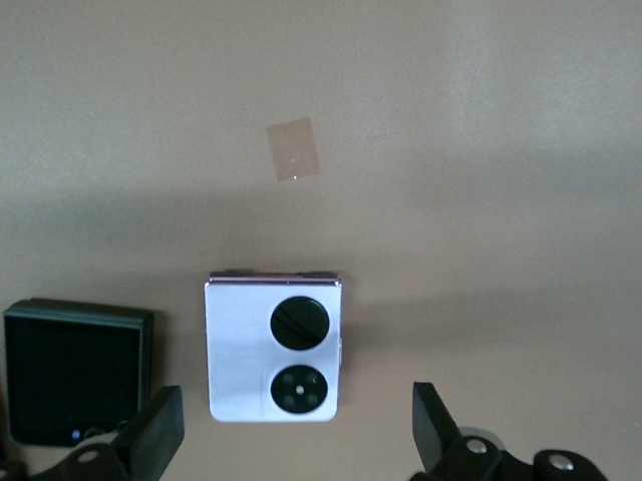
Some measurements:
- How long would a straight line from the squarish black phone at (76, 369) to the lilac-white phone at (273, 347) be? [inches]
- about 4.3 inches
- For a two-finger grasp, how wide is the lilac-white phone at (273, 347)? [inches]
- about 2.9 inches
